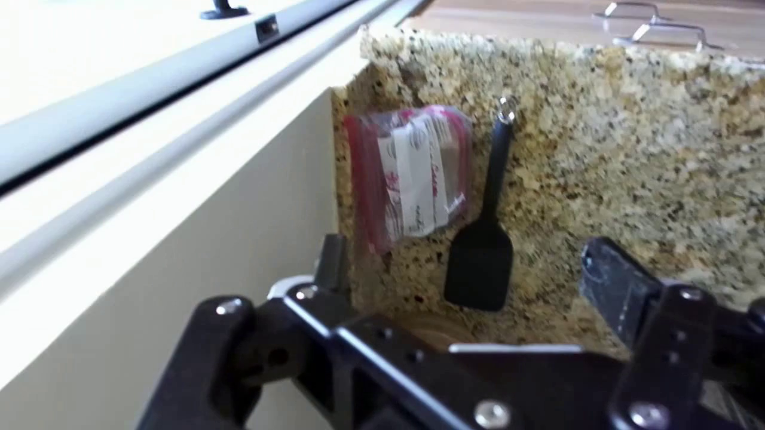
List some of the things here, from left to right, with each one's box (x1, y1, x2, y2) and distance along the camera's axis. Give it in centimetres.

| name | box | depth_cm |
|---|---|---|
| clear plastic bag | [344, 105, 472, 254] | 54.4 |
| black spatula | [444, 97, 515, 311] | 68.7 |

